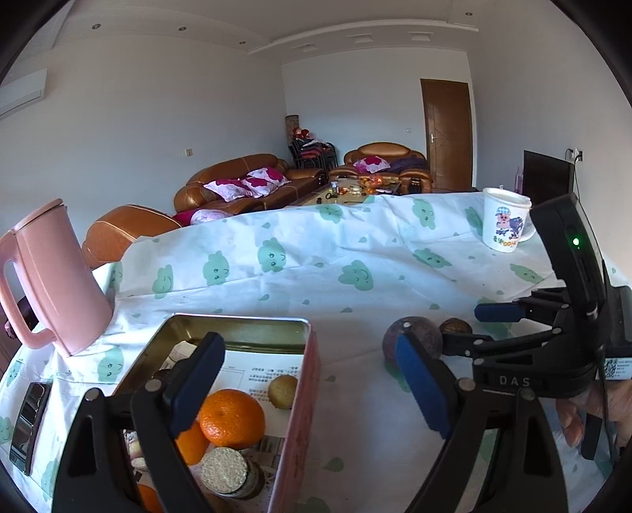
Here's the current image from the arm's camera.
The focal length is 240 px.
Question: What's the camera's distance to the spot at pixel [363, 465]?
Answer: 0.12 meters

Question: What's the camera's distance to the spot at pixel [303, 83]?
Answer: 3.62 meters

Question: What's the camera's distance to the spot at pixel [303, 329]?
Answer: 0.19 meters

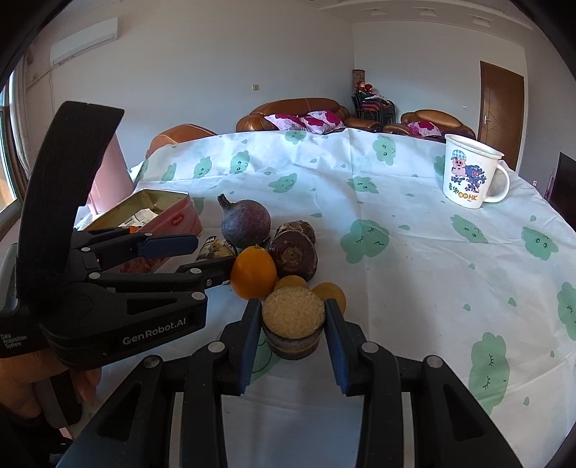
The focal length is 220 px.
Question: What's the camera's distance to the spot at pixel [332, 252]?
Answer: 0.20 meters

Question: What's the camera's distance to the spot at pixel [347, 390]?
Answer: 0.06 meters

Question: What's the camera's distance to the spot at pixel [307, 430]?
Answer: 0.09 meters

